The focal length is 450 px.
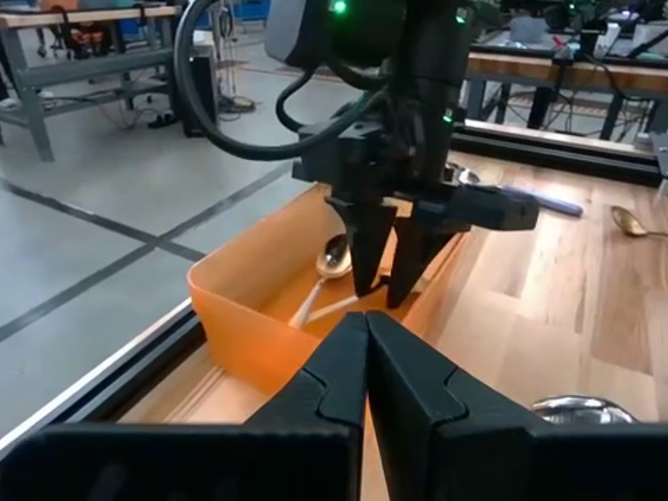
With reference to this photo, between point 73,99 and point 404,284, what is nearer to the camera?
point 404,284

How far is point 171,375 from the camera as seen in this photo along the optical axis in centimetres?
28.3

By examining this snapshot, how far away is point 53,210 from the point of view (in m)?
2.335

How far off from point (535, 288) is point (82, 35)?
4063 mm

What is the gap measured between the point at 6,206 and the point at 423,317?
274.1cm

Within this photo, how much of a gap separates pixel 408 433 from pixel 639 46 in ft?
6.027

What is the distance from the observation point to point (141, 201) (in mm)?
2463

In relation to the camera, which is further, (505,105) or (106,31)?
(106,31)

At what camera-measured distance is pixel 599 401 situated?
269 mm

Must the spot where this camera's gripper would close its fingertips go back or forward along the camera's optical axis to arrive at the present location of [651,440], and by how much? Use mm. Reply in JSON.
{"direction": "back", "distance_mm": 74}

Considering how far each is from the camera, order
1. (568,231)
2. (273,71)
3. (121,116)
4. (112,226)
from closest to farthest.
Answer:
1. (568,231)
2. (112,226)
3. (121,116)
4. (273,71)

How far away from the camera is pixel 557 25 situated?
1.623m

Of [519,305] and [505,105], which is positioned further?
[505,105]

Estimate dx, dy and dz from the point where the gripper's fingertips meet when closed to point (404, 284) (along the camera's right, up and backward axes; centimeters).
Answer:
(4.2, -0.4, -21.4)

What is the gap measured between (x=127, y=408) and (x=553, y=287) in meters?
0.334

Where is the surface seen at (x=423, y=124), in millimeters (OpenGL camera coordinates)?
(56, 79, -283)

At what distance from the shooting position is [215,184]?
8.796 feet

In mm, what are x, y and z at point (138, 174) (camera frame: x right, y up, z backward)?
(-1213, 470, -2772)

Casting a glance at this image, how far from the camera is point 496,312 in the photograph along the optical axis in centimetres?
35.1

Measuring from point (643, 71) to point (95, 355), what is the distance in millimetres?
1928

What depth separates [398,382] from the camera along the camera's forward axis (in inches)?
2.92

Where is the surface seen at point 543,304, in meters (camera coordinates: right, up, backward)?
(0.167, -0.043, -0.361)

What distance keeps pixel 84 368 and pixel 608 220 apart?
1490 mm

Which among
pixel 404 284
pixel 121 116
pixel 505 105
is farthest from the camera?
pixel 121 116

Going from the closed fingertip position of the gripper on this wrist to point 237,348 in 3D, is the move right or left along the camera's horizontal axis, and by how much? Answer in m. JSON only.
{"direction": "left", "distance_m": 0.065}

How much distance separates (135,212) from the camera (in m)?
2.345

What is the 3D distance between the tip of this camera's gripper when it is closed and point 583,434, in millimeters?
75
